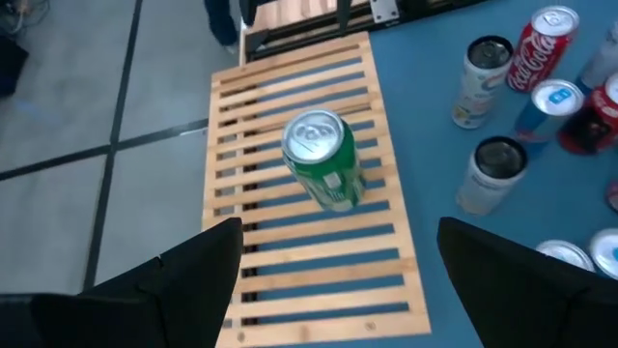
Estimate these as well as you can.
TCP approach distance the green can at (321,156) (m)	0.154
